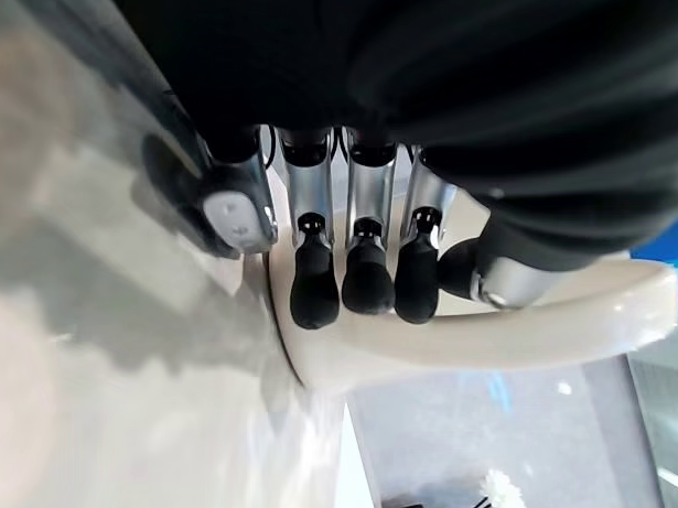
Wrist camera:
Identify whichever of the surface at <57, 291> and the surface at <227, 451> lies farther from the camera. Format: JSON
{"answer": "surface at <227, 451>"}

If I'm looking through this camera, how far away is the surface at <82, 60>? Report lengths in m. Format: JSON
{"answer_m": 0.076}

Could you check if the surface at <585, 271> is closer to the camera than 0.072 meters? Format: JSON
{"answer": false}

